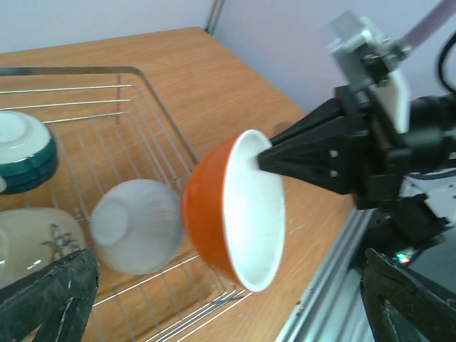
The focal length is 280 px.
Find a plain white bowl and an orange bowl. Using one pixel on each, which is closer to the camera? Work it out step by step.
Plain white bowl: pixel (137, 231), depth ≈ 28.9 cm
Orange bowl: pixel (244, 234), depth ≈ 24.1 cm
Depths: 24.1 < 28.9
Closer: orange bowl
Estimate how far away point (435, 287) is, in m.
0.07
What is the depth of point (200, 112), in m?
0.64
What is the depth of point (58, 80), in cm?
54.0
